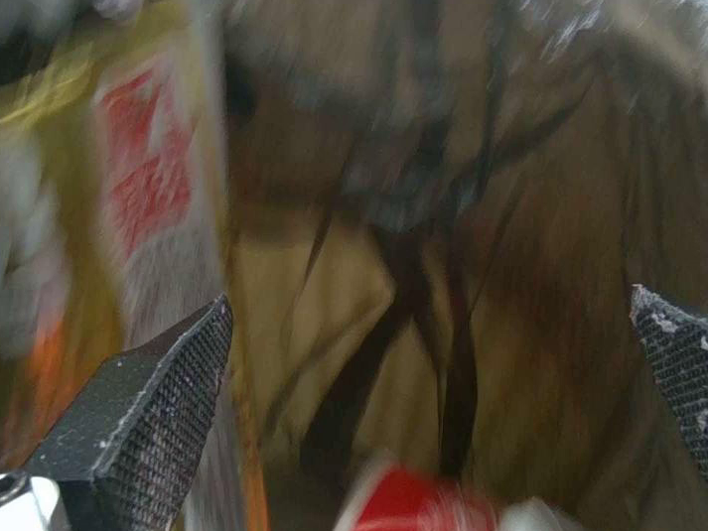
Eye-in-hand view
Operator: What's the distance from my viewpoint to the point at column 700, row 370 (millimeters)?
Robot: 93 millimeters.
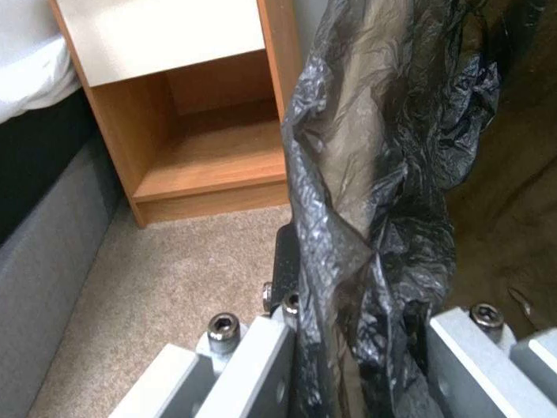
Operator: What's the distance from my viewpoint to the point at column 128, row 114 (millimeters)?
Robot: 815 millimeters.
